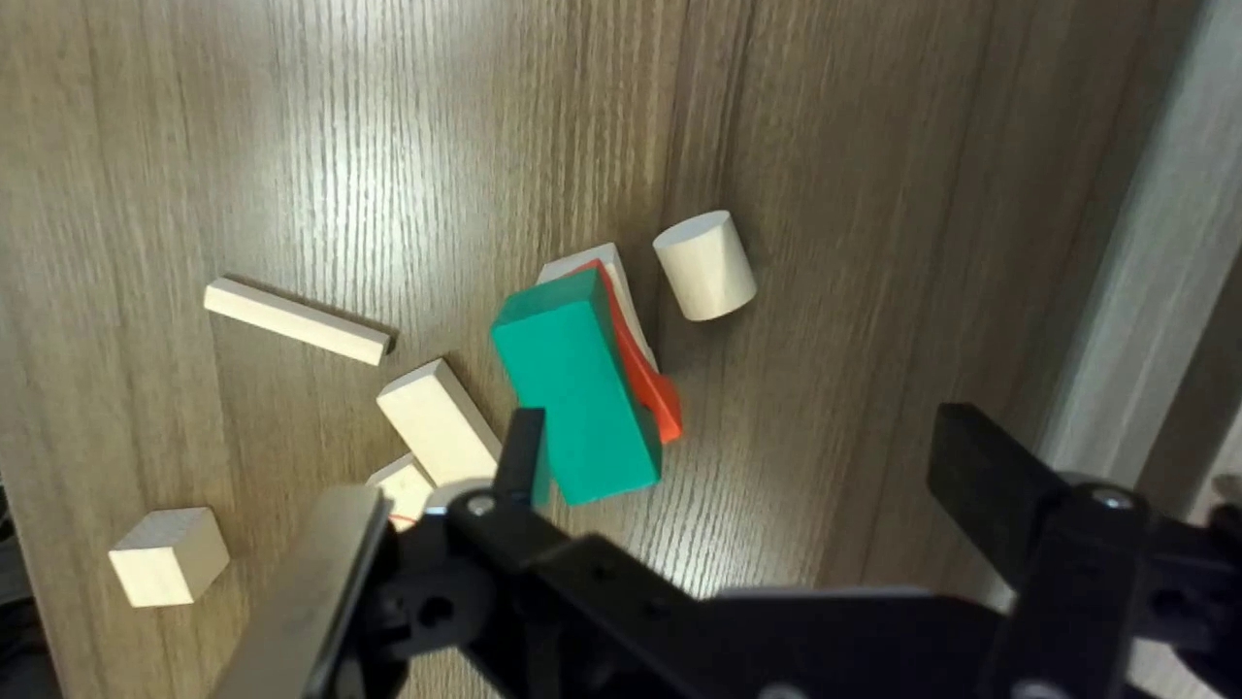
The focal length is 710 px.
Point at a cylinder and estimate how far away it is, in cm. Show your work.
Pixel: (701, 253)
Edge pixels: (670, 282), (743, 251)
Apparent size = √((743 - 670)² + (282 - 251)²) = 79 px
Actual size ≈ 2.8 cm
Distance = focal length · actual size / apparent size = 710 · 2.8 / 79 = 25.2 cm
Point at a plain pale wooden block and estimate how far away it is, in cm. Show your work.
Pixel: (170, 556)
Edge pixels: (150, 512), (191, 602)
Apparent size = √((191 - 150)² + (602 - 512)²) = 99 px
Actual size ≈ 4.6 cm
Distance = focal length · actual size / apparent size = 710 · 4.6 / 99 = 33.0 cm
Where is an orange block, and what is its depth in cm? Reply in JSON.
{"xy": [653, 389], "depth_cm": 22.3}
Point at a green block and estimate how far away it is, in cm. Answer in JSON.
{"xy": [554, 338], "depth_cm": 19.2}
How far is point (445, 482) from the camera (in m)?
0.300
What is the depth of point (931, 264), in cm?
27.6
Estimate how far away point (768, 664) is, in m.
0.074
